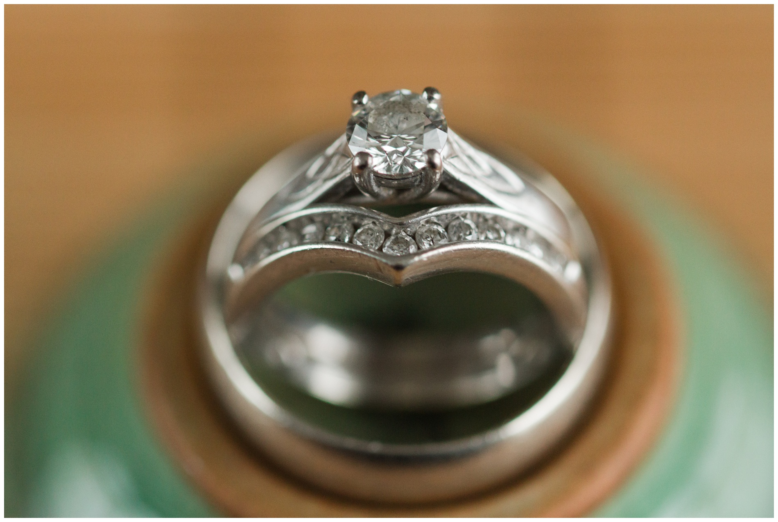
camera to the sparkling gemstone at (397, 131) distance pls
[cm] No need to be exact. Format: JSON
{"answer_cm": 5}

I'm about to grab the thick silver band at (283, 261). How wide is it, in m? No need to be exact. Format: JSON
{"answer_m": 0.02}

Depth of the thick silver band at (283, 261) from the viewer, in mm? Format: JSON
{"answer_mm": 56}

